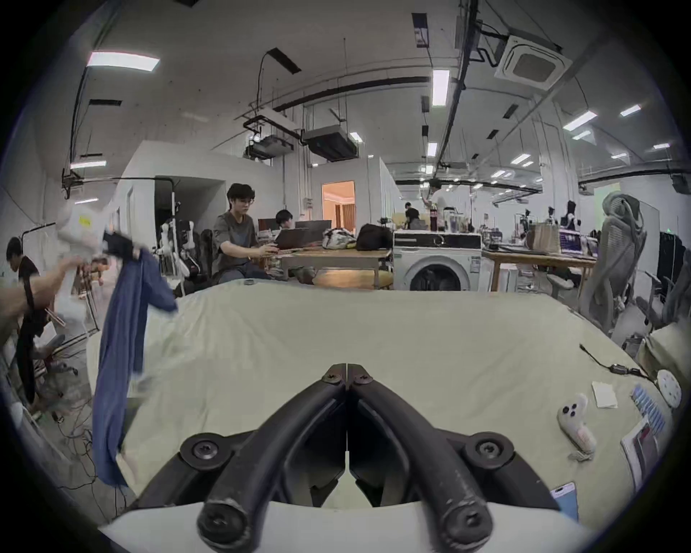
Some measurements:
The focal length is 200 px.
[request] I need to know: is the point at <374, 201> over 10 m from the camera?
[reply] no
[request] Give me the range from the camera to the point at <236, 146>. Roughly is fine.
[reply] around 5.2 m
[request] Farther one, the point at <370, 291> or the point at <448, 373>?
[reply] the point at <370, 291>
